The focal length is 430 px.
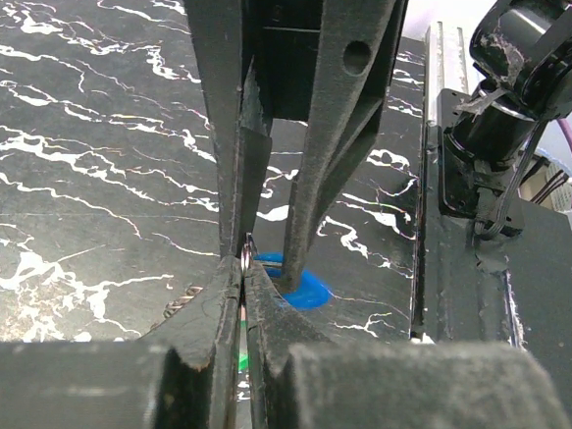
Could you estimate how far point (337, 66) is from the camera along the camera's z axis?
5.00 inches

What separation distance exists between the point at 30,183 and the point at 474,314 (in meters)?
0.329

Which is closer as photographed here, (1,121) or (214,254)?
(214,254)

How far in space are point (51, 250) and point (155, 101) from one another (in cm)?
18.0

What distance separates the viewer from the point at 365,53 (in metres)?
0.127

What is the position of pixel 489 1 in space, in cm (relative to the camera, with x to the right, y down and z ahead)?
(27.8, -29.3, 60.6)

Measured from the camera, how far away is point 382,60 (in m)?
0.150

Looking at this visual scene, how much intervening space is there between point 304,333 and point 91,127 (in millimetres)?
322

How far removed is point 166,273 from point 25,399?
24.8cm

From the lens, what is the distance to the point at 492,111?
378 mm

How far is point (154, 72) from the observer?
41.2 centimetres

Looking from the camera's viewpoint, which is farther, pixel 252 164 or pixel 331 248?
pixel 331 248

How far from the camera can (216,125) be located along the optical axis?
0.141 metres

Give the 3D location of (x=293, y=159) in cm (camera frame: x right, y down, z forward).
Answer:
(0.6, -4.7, 37.1)

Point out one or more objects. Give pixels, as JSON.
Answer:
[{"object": "blue key", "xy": [304, 289]}]

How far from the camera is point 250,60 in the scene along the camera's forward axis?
0.142 m

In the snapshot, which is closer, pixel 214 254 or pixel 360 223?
pixel 214 254

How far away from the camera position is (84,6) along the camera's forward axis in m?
0.471
